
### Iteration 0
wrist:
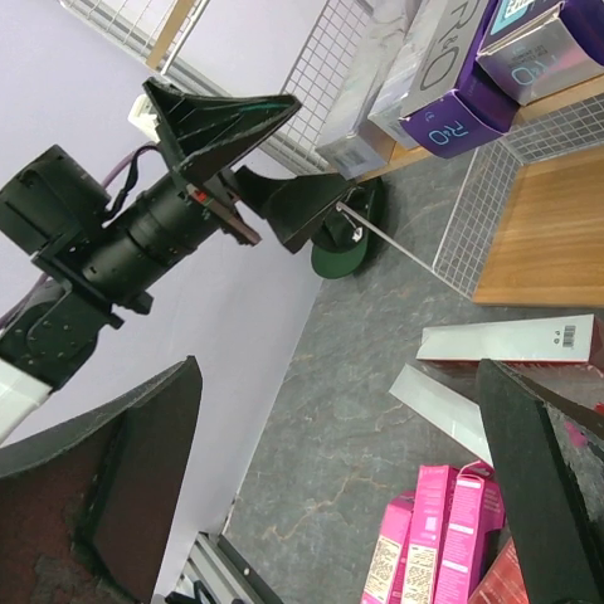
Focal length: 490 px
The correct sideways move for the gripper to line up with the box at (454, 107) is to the right.

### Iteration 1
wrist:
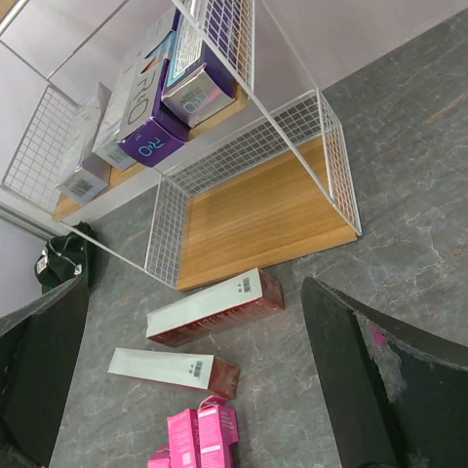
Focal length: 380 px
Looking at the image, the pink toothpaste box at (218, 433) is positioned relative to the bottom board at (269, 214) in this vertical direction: down.
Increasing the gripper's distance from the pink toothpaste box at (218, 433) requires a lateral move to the left.
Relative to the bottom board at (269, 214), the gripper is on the left.
